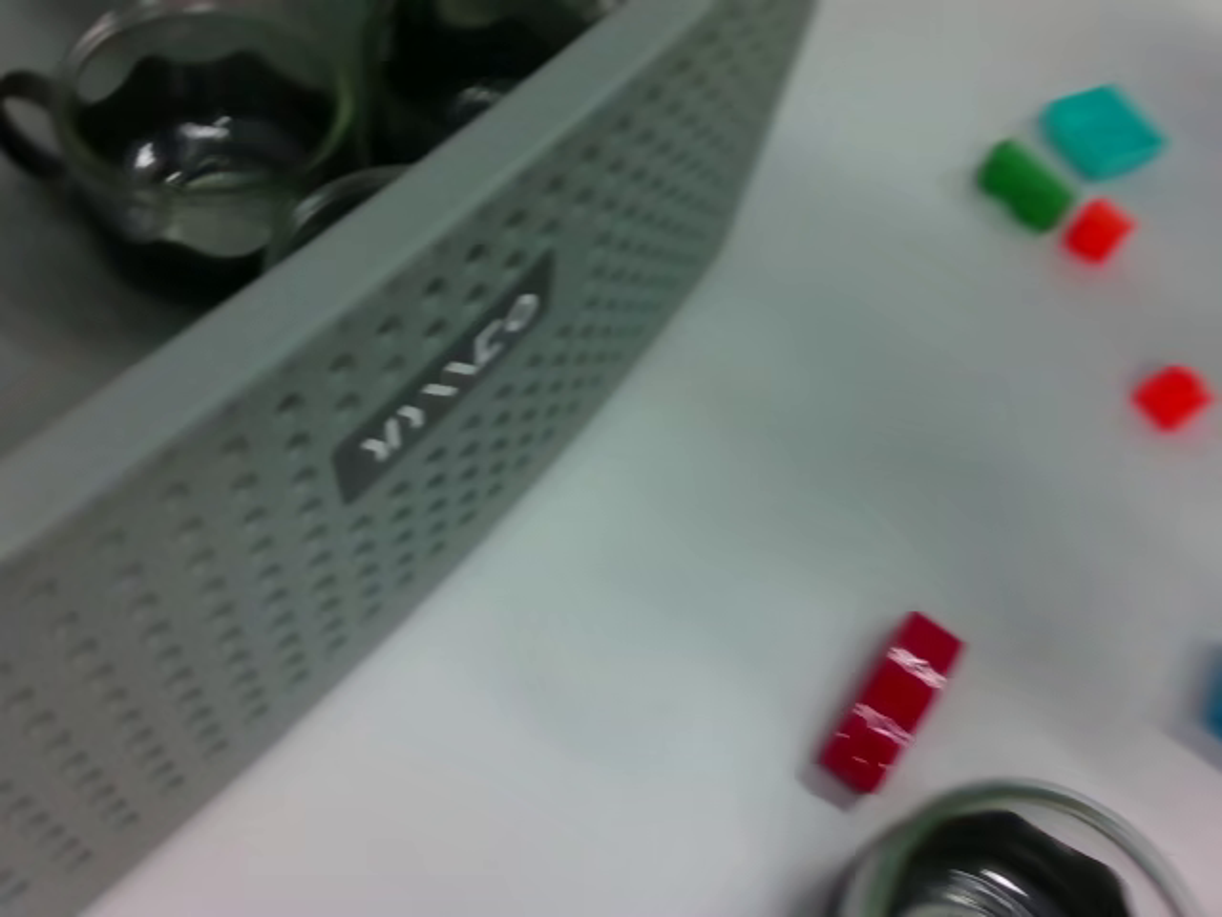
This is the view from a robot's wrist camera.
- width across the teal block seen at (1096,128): 0.03 meters
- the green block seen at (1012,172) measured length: 0.03 meters
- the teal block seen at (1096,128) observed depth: 0.41 meters
